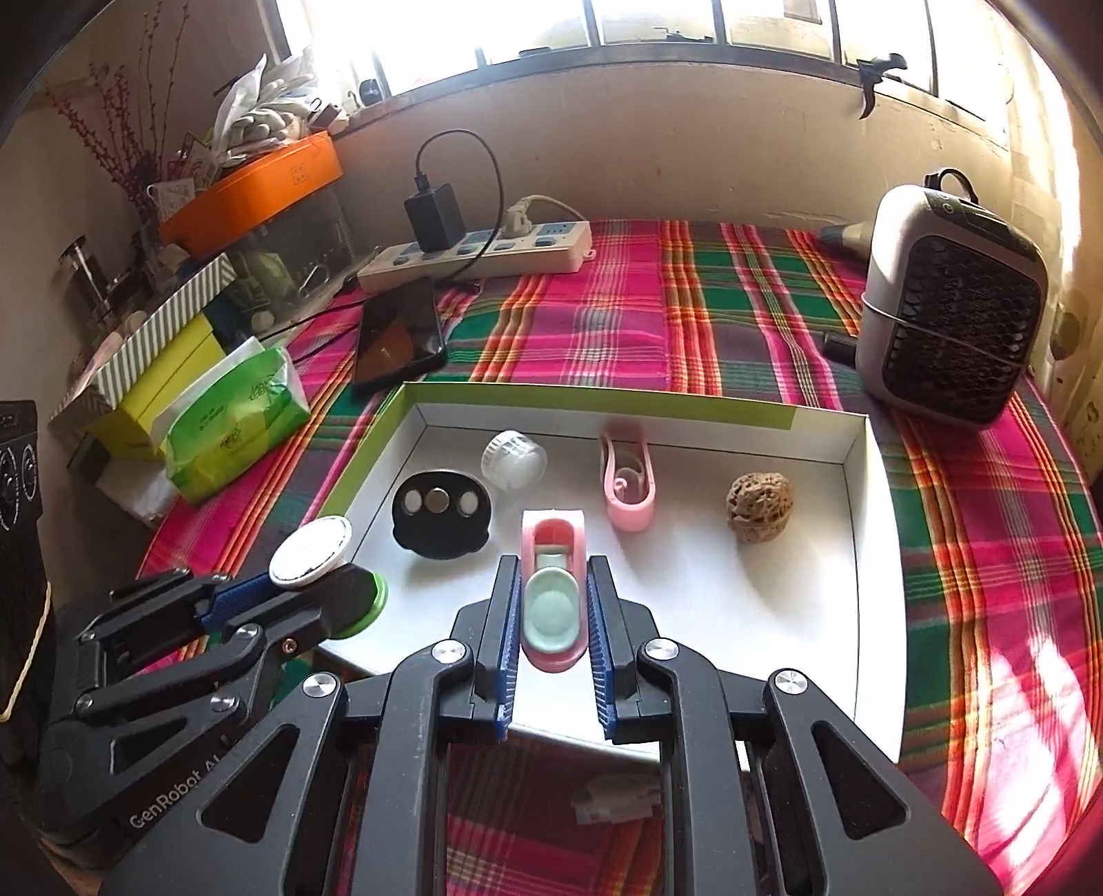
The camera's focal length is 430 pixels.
Measure the width of the white ribbed cap at (512, 460) from the image. 0.029 m
Report the point-to-point distance between the walnut at (758, 506) and the orange box at (254, 189). 0.542 m
The white ribbed cap at (512, 460) vs the orange box at (254, 189), which is nearer the lens? The white ribbed cap
depth of the walnut at (758, 506) 0.148 m
